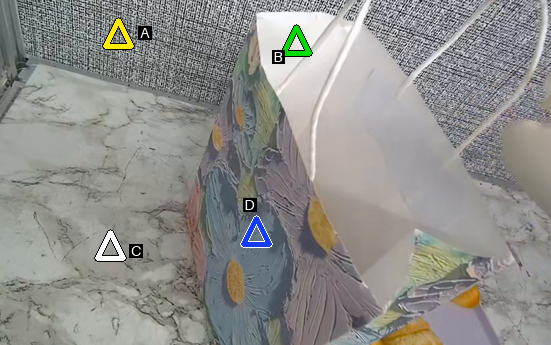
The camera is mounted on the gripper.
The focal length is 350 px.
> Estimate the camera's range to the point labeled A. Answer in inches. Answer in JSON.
{"result_in": 20.5}
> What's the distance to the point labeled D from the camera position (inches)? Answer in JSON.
{"result_in": 10.6}
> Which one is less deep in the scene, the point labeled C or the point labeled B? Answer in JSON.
{"result": "point labeled B"}
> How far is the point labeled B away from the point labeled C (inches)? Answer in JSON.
{"result_in": 11.5}
